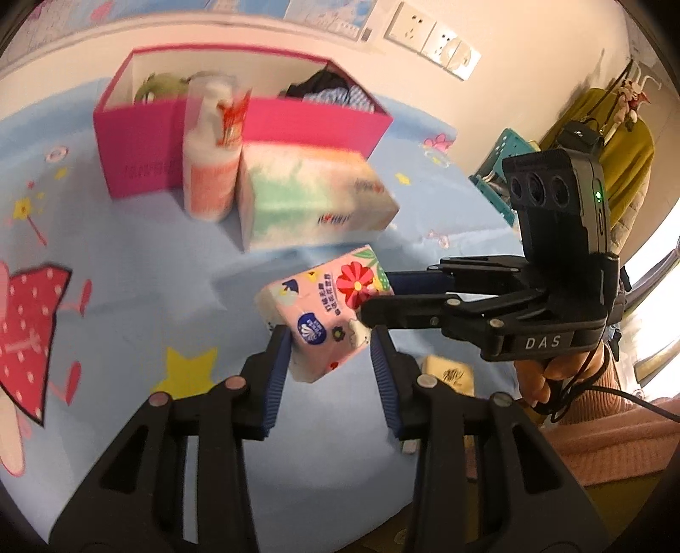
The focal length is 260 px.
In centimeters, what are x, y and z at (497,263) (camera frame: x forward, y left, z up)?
(16.6, -12.5, 0.4)

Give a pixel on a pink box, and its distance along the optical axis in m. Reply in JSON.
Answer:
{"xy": [140, 141], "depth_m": 0.146}

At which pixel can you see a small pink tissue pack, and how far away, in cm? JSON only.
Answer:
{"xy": [323, 314], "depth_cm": 13.2}

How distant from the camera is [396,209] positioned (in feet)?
0.724

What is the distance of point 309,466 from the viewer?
12.8cm

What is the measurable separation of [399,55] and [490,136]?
19.13 inches

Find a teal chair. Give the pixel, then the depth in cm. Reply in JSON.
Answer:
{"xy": [497, 170], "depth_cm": 72.6}

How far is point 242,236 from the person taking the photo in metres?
0.198

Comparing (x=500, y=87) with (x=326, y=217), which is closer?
(x=326, y=217)

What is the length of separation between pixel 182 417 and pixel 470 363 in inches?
9.61

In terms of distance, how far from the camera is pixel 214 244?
19.3cm

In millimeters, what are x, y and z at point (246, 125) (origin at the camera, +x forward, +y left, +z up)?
(185, 68, 118)

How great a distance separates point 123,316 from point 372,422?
18.5 centimetres

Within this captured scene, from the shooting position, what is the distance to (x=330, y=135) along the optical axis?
234mm

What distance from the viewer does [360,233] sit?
0.756 feet

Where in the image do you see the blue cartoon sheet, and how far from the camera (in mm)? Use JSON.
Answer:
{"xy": [128, 272], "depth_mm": 151}

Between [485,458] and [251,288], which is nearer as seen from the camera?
[485,458]

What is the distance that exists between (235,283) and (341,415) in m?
0.119

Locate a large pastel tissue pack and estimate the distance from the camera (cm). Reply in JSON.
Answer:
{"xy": [310, 199], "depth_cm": 18.1}

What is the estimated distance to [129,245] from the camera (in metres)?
0.162

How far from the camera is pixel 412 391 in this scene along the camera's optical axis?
7.7 centimetres
